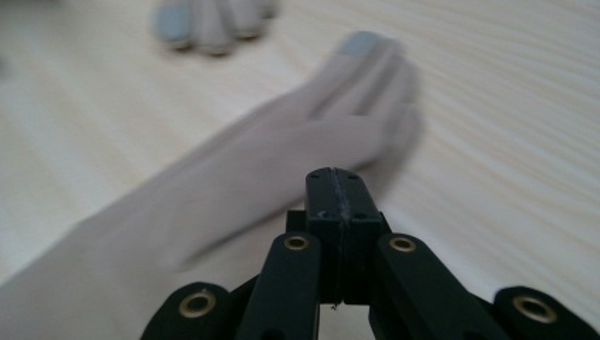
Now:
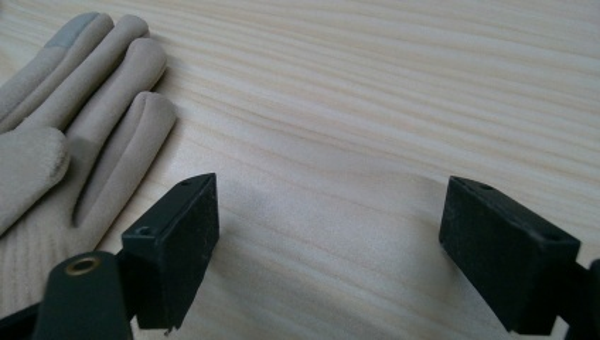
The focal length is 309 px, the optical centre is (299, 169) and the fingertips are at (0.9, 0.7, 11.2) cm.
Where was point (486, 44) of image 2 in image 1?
out of view
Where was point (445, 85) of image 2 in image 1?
out of view
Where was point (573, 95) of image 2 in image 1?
out of view
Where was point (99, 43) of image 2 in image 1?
[378, 57]
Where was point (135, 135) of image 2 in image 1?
[406, 132]
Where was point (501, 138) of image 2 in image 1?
out of view
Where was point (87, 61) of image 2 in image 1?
[373, 71]
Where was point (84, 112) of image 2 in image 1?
[373, 109]
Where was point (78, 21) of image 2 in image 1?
[361, 38]
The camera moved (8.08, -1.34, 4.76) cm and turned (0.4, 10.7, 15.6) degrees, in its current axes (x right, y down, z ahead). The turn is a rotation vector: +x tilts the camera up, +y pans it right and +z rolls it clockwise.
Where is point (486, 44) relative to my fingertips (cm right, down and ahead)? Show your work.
Match in image 1: out of view, so can't triangulate
Estimated depth: about 14.9 cm
Right of the camera = (x - centre x) * depth / focal length = (486 - 299) * 14.9 / 309 = 9.0 cm
Down from the camera = (y - centre y) * depth / focal length = (44 - 169) * 14.9 / 309 = -6.0 cm
Offset = (right, down, depth) - fingertips = (9.0, -6.0, 14.9) - (0.9, 0.7, 11.2) = (8.1, -6.7, 3.7) cm
Between the fingers? no
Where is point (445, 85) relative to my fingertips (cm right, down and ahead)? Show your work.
Match in image 1: out of view, so can't triangulate
Estimated depth: about 13.8 cm
Right of the camera = (x - centre x) * depth / focal length = (445 - 299) * 13.8 / 309 = 6.5 cm
Down from the camera = (y - centre y) * depth / focal length = (85 - 169) * 13.8 / 309 = -3.8 cm
Offset = (right, down, depth) - fingertips = (6.5, -3.8, 13.8) - (0.9, 0.7, 11.2) = (5.6, -4.5, 2.6) cm
Between the fingers? no
